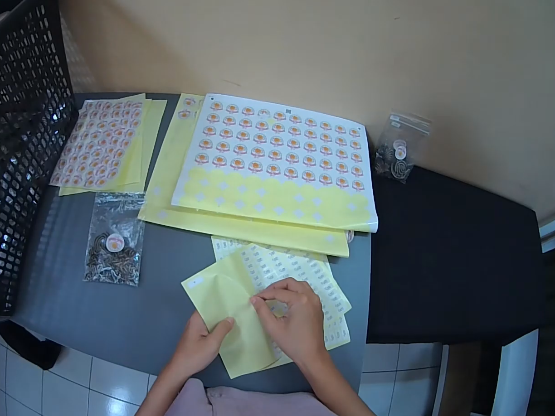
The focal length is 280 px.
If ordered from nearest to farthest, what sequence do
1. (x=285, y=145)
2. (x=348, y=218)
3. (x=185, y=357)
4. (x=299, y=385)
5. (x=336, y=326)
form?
1. (x=185, y=357)
2. (x=299, y=385)
3. (x=336, y=326)
4. (x=348, y=218)
5. (x=285, y=145)

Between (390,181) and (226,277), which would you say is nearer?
(226,277)

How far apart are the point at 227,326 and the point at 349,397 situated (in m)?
0.186

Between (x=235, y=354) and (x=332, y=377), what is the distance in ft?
0.444

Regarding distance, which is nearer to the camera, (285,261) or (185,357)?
(185,357)

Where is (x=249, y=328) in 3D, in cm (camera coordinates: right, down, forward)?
(-3.5, 16.1, 34.8)

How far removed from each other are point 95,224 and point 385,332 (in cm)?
65.6

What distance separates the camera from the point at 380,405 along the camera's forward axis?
112.9 centimetres

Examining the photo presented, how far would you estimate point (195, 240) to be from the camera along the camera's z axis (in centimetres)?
40.2

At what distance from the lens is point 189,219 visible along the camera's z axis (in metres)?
0.407

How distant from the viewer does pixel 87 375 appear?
0.938 m

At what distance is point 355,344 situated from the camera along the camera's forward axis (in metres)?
0.379

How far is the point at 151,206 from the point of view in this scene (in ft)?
1.328

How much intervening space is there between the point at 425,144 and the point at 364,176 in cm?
18.8

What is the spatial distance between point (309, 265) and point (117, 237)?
0.971 ft

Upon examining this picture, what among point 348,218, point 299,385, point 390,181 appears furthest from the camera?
point 390,181

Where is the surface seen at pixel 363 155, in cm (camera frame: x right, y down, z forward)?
(16.4, -10.0, 51.1)

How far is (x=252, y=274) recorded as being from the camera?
386 mm

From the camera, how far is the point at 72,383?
90.7cm

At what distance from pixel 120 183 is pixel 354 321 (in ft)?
1.434

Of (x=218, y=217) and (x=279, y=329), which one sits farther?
(x=218, y=217)

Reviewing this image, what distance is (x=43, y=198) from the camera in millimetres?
374

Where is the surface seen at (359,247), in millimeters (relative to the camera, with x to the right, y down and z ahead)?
(135, 63, 443)
